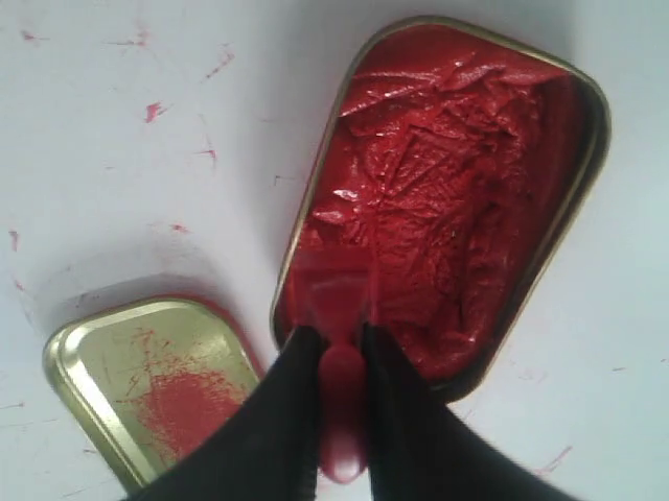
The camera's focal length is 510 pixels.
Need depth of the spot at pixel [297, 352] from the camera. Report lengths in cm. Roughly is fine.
10 centimeters
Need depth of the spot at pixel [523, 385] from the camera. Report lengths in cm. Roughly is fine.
22 centimeters
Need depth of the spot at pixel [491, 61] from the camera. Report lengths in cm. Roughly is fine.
12 centimeters
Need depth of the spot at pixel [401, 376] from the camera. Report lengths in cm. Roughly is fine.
9 centimeters
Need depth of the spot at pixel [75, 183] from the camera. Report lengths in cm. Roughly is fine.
19 centimeters
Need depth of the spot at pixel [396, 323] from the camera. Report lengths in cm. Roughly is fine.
15 centimeters
